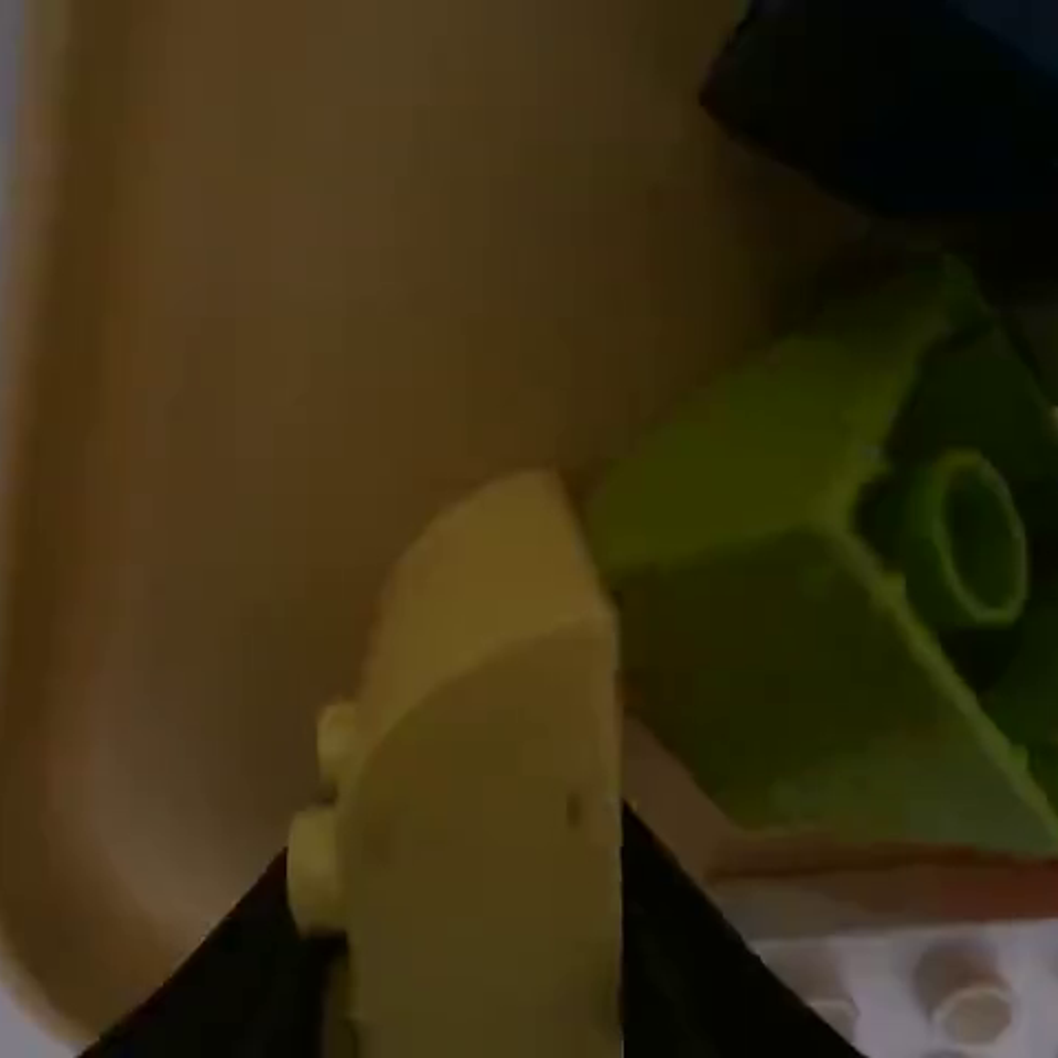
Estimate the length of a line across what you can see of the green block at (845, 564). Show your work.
Real size ≈ 4.2 cm
Endpoints: (733, 375), (1016, 851)
Size in the image = √((1016 − 733)² + (851 − 375)²) = 554 px
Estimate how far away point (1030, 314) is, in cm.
6.5
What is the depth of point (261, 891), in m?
0.072
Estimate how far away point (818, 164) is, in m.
0.068
